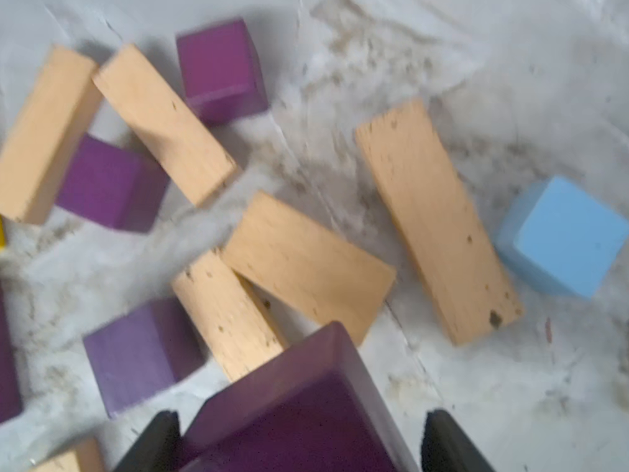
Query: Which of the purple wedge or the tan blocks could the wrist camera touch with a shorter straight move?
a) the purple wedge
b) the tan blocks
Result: a) the purple wedge
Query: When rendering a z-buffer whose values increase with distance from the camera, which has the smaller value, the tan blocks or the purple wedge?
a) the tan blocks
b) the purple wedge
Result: b) the purple wedge
